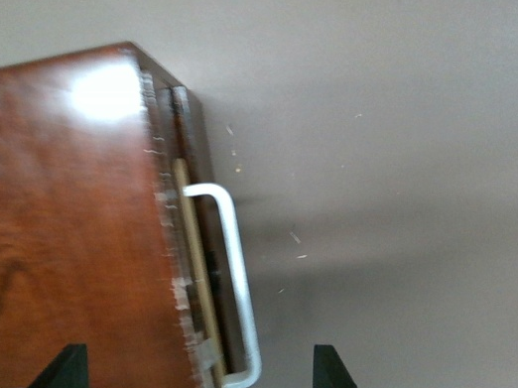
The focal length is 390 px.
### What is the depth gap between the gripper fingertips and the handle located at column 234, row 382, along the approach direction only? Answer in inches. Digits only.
5.1

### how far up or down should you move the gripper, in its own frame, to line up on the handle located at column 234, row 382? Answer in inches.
3.4 down

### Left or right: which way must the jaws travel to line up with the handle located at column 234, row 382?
right

